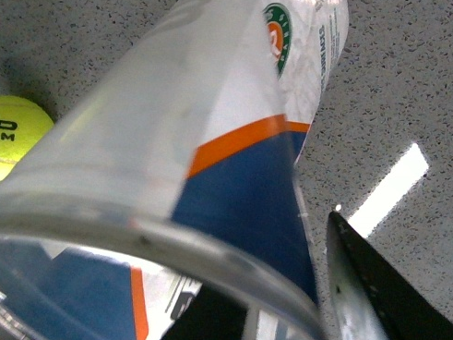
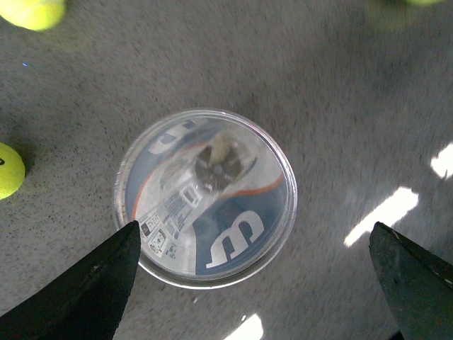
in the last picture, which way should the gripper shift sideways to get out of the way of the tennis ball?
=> Right
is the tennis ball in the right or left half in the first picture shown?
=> Left
